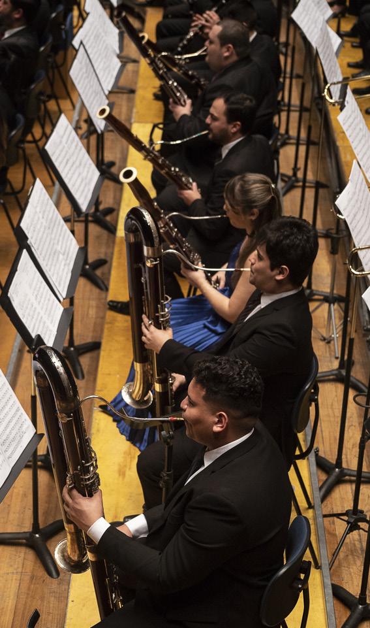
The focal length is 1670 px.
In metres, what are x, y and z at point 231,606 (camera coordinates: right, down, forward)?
(0.11, 0.68, 3.87)

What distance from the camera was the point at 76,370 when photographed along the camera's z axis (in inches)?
300

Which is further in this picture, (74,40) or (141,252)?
(74,40)

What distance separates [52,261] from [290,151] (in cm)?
567

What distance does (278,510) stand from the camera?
385 cm

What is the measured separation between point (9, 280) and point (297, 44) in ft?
32.3

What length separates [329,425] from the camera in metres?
7.18

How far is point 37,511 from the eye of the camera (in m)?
5.77

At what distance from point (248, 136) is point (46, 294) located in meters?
2.28

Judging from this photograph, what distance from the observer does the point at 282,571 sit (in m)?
3.79

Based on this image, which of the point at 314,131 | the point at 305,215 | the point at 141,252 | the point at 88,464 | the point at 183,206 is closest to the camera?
the point at 88,464

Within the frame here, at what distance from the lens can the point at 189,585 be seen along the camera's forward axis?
150 inches

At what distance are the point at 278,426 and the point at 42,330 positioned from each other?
2.64 ft

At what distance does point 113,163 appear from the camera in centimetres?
1096

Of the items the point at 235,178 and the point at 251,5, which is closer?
the point at 235,178

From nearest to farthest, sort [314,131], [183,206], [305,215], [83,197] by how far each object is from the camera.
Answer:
[83,197] → [183,206] → [305,215] → [314,131]

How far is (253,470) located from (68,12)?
30.6ft

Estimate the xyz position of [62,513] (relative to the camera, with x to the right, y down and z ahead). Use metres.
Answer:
(-0.33, 0.54, 4.49)

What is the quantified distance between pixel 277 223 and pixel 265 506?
5.36ft

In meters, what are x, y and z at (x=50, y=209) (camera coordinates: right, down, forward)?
(-0.49, -0.38, 6.04)

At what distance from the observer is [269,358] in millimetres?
5078

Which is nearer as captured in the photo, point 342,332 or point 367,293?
point 367,293

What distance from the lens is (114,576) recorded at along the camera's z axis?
4633mm
